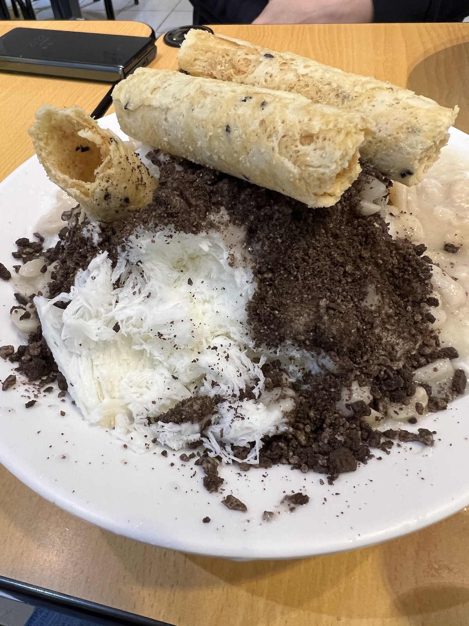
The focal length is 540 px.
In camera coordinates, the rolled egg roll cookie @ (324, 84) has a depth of 209 mm.
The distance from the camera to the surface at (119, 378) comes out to 207 mm.
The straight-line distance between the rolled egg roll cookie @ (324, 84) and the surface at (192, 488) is 157 mm.
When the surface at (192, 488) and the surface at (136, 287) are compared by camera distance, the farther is the surface at (136, 287).
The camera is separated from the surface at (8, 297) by 226 mm.
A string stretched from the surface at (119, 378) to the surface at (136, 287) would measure 36 mm.
